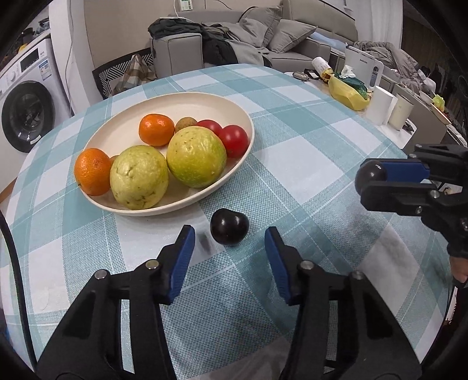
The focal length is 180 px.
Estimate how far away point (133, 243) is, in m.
0.150
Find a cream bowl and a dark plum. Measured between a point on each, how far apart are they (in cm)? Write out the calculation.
Cream bowl: at (117, 129), depth: about 24.7 cm
Dark plum: at (230, 227), depth: about 13.6 cm
Gap in the image plane: about 22.5 cm
Depth gap = 24.7 - 13.6 = 11.1 cm
Total distance = sqrt(gap in the image plane^2 + depth gap^2) = sqrt(22.5^2 + 11.1^2) = 25.1 cm
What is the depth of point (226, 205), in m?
0.179
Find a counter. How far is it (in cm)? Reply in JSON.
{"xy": [292, 164], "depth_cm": 21.8}
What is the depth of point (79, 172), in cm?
13.0
